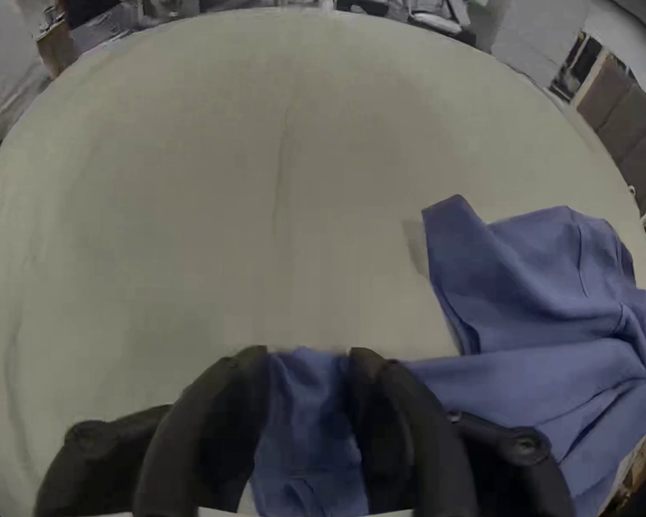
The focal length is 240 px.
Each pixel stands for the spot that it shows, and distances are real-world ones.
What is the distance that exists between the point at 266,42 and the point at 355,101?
0.20 metres

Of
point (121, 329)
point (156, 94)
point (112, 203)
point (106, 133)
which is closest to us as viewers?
point (121, 329)

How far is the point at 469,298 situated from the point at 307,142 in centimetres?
13.8

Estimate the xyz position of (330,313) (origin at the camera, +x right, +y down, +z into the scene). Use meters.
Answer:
(0.004, 0.025, 0.109)

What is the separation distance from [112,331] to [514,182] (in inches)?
12.34

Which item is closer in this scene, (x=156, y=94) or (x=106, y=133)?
(x=106, y=133)

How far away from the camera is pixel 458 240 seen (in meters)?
0.11

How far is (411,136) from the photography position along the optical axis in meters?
0.17

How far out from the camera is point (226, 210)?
12.4cm

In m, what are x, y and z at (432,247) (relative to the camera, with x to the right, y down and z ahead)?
(0.058, -0.006, 0.118)

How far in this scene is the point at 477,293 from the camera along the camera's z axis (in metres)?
0.11

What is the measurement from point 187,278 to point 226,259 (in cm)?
2.2

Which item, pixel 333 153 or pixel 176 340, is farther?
pixel 333 153

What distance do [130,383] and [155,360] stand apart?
0.068ft

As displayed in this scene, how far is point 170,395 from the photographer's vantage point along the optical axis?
8.4cm

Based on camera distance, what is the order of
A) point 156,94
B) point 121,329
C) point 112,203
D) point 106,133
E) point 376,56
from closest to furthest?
point 121,329
point 112,203
point 106,133
point 156,94
point 376,56

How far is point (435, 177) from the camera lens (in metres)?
0.15

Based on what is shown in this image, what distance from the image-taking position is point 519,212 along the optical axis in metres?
0.15

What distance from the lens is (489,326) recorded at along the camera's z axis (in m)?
0.10

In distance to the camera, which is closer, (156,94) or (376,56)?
(156,94)

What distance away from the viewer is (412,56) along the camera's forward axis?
262 mm

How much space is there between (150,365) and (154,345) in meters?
0.01

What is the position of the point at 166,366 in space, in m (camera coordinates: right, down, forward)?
(-0.072, 0.051, 0.089)
